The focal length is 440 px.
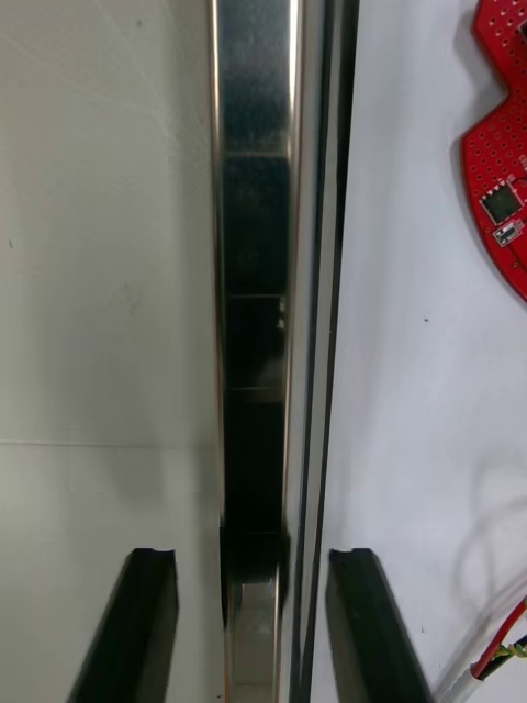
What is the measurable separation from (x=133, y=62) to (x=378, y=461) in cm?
9.9

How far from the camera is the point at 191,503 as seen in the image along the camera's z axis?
0.113m

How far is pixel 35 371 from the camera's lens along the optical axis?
3.99 inches

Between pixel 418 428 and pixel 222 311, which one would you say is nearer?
pixel 222 311

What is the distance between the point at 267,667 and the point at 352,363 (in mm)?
65

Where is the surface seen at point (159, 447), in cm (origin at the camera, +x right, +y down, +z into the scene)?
(-2.3, 2.4, 10.8)

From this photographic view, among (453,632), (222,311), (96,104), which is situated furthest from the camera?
(453,632)

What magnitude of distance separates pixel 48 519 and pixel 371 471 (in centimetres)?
8.6

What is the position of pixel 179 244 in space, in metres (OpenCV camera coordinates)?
(-0.016, -0.022, 0.091)

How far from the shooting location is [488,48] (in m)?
0.073

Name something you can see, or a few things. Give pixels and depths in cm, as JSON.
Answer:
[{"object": "metal tray", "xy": [254, 219], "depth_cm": 5.7}]

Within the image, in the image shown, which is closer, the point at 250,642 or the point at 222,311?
the point at 222,311

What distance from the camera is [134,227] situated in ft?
0.294

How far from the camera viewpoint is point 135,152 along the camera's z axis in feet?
0.278

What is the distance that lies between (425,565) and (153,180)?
0.385 feet

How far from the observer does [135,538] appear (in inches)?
4.65

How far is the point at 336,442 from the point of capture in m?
0.103

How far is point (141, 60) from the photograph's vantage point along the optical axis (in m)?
0.079
